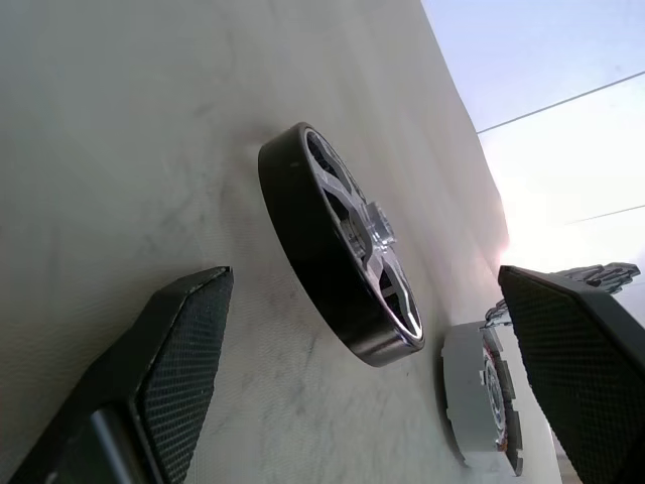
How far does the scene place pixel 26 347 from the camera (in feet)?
0.225

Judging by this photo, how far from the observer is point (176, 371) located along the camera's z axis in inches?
2.60

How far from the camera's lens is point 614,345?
6.1 cm

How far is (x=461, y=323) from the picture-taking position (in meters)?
0.330

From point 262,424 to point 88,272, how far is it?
2.46 inches

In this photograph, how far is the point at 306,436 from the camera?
0.415 ft

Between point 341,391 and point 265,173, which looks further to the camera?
point 341,391

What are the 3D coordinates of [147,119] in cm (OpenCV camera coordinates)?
(-4.7, -3.3, 10.6)

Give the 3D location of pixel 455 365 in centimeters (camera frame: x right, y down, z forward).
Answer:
(7.9, 7.2, 23.3)

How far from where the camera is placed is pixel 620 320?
0.065 meters

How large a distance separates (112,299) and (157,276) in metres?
0.013

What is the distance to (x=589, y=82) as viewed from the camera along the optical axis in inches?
30.85

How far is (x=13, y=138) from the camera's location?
76mm

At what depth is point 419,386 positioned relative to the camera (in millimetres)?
221

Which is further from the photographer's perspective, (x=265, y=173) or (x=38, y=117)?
(x=265, y=173)

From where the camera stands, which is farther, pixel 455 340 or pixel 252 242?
pixel 455 340

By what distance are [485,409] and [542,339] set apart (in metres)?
0.160

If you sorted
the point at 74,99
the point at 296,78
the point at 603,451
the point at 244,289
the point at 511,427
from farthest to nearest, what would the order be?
the point at 511,427 → the point at 296,78 → the point at 244,289 → the point at 74,99 → the point at 603,451

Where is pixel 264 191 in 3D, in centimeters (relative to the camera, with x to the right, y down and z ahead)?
(-1.6, -1.4, 10.8)

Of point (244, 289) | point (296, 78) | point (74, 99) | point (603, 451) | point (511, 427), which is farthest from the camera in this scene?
point (511, 427)

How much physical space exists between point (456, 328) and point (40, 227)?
9.58 inches
